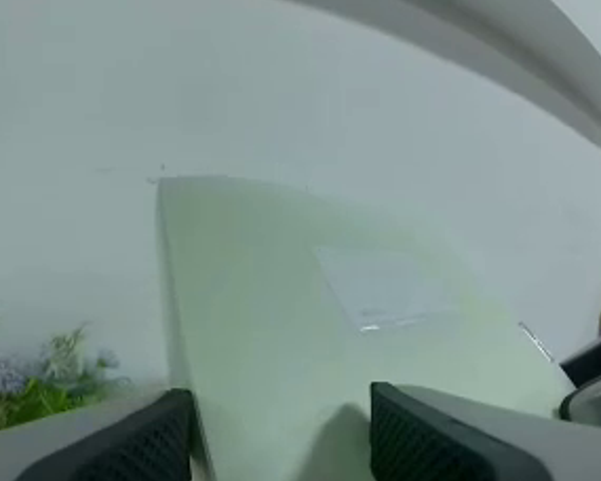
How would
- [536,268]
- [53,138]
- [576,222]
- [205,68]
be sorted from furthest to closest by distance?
[576,222], [536,268], [205,68], [53,138]

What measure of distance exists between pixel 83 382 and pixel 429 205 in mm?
529

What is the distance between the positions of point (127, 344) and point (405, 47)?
61.8cm

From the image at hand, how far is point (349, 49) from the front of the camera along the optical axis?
0.443m

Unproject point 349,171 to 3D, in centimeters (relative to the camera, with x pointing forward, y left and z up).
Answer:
(44.2, -6.9, 9.7)

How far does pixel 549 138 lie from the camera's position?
2.359ft

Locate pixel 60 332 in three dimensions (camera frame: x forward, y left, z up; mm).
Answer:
(287, 259, -103)

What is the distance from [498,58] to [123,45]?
775 millimetres

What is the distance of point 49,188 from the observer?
0.284 metres

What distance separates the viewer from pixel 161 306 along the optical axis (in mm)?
337

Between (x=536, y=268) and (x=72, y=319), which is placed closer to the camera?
(x=72, y=319)

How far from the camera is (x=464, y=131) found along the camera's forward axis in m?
0.553

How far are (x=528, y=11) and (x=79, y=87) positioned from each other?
0.860 metres

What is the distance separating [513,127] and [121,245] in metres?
0.798

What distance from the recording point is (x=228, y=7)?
36.3cm

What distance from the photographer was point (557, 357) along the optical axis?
2.418ft

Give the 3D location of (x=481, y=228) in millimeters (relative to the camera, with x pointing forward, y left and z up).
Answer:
(570, -347, 20)

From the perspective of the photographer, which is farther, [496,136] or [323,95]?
[496,136]

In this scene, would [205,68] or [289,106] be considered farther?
[289,106]

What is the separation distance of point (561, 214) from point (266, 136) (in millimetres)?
831

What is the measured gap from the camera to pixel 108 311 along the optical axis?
12.28 inches

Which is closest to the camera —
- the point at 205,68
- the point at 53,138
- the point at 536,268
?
the point at 53,138

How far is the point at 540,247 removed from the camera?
67.6cm
